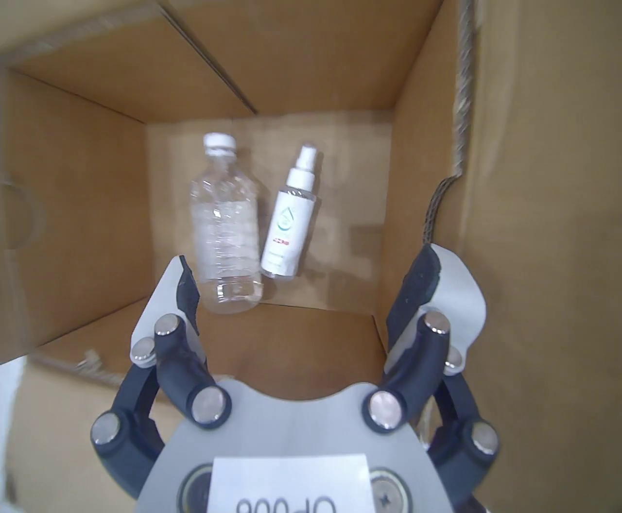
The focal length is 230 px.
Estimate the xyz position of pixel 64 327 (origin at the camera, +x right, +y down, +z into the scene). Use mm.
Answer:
(-224, 75, 204)

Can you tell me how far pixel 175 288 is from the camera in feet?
0.321

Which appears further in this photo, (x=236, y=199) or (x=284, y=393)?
(x=236, y=199)

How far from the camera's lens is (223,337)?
0.744ft

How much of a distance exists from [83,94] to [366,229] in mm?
299

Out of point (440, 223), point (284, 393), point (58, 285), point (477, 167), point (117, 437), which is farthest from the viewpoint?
point (58, 285)

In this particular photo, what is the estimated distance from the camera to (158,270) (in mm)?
313

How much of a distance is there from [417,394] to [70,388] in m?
0.233

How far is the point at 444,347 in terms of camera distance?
0.216 ft

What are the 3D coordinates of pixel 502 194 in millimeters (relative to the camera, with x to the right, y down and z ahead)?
(77, -20, 84)

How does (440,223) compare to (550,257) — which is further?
(440,223)

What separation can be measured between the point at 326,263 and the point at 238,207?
0.115 m

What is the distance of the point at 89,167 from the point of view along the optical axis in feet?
0.716

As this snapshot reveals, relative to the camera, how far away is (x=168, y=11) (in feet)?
0.369

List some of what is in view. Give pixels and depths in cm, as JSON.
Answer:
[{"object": "white screw cap", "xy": [219, 141], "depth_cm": 21.6}, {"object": "spray bottle", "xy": [289, 219], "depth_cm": 21.5}]

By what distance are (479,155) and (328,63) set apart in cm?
12.6

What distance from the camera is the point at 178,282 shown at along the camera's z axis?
0.102 m

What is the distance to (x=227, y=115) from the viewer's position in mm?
252
